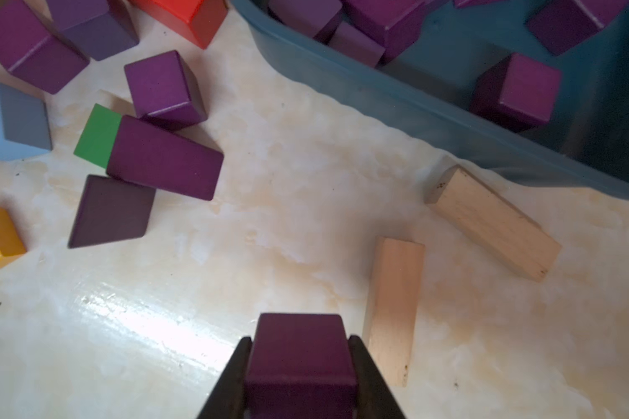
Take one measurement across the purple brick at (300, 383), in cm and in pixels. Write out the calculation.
Actual span ≈ 2.7 cm
Edge pixels: (244, 383), (356, 383)
Span in the image = 356 - 244 = 112 px
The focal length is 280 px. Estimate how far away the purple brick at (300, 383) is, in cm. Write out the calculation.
Distance from the camera = focal length * actual span / span in the image = 280 * 2.7 / 112 = 6.8 cm
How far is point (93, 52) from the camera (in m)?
0.169
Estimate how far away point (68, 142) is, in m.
0.173
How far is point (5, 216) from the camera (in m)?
0.166
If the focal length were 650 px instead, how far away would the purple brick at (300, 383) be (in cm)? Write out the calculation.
Distance from the camera = focal length * actual span / span in the image = 650 * 2.7 / 112 = 15.7 cm
